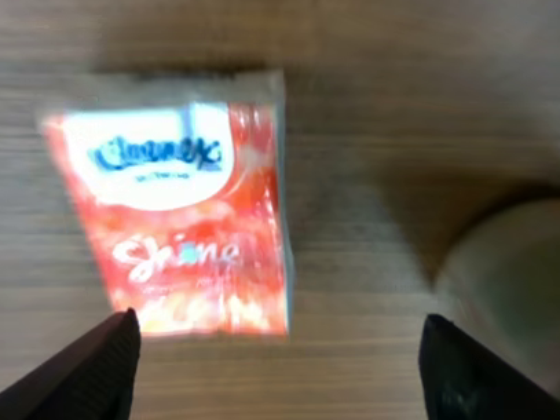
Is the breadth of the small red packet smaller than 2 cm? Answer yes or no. No.
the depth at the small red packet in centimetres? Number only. 10.3
